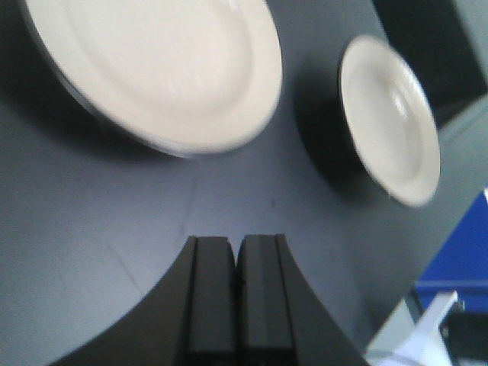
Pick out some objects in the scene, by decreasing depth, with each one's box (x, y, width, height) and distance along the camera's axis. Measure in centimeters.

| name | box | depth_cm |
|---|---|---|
| white plate | [339, 36, 101, 171] | 49.6 |
| white plate | [25, 0, 257, 156] | 29.1 |

